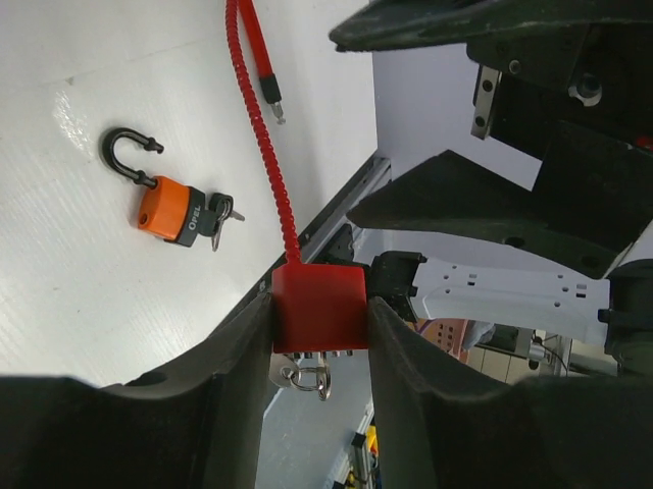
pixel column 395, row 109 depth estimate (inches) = 28.1
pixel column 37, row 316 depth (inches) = 9.3
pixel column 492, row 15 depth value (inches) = 4.7
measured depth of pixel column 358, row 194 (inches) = 26.3
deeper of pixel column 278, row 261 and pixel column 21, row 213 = pixel column 278, row 261
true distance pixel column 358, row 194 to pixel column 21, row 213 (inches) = 20.0
